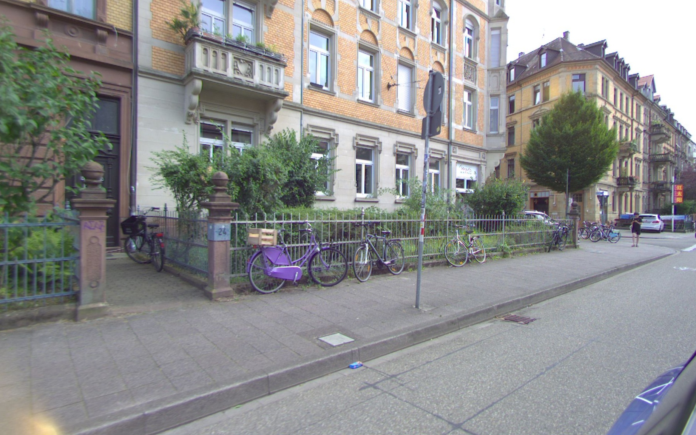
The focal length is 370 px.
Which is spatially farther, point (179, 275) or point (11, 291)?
point (179, 275)

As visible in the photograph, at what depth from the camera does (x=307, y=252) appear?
6537 mm

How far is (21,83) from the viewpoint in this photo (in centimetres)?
475

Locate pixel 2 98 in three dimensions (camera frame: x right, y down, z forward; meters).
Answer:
(-3.93, -1.30, 4.22)

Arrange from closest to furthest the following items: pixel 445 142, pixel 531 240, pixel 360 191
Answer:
pixel 531 240
pixel 360 191
pixel 445 142

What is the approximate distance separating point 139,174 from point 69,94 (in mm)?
5407

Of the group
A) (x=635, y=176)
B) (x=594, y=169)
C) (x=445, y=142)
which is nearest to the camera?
(x=445, y=142)

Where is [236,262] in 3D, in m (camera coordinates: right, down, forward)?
(-2.02, 0.79, 6.83)

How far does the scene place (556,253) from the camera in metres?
12.5

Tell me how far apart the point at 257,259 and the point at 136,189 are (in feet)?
19.6

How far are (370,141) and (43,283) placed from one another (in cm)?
1253

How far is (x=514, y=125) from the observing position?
42559mm

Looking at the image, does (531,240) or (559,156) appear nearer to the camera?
(531,240)

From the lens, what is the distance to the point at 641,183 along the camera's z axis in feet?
148

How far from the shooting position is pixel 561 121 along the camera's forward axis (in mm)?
23553

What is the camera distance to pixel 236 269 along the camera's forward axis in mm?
6086

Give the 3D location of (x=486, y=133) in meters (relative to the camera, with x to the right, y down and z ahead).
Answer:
(8.07, -4.76, 21.88)

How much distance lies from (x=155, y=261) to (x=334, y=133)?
888 centimetres

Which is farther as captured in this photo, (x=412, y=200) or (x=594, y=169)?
(x=594, y=169)

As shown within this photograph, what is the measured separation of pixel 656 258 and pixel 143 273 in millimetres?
15905

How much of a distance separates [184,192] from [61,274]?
10.7 feet

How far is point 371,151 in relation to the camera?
1682 centimetres

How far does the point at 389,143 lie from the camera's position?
55.0ft
